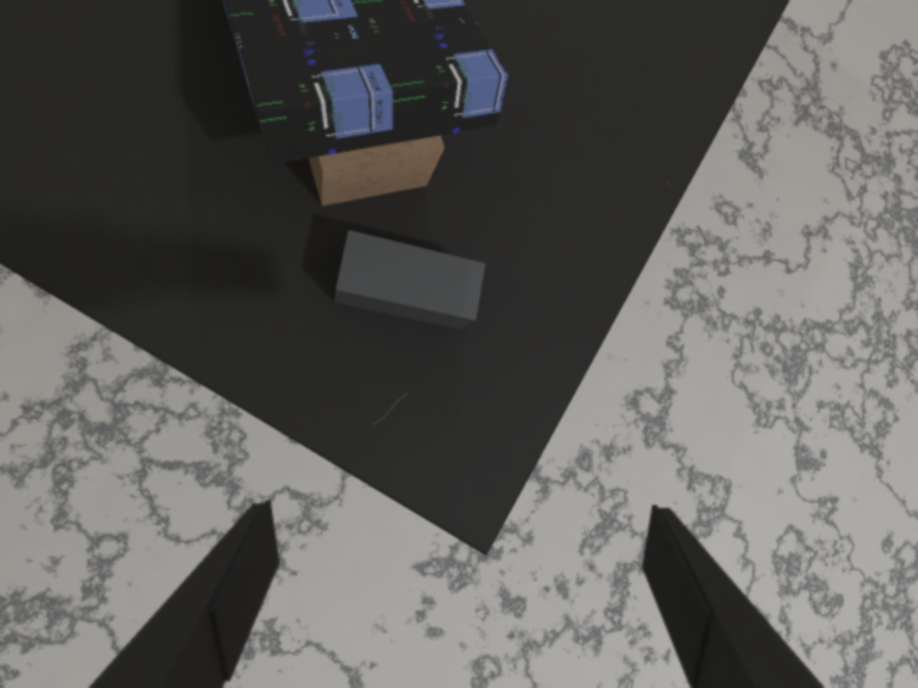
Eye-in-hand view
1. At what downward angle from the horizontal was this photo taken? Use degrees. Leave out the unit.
75
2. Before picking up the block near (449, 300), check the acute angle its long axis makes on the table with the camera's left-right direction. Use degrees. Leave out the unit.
10
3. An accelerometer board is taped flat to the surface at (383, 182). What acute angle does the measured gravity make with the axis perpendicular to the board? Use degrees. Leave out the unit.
90
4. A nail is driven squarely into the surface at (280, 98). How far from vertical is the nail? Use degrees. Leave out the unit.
22
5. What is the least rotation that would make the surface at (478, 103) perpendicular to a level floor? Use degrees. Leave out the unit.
23
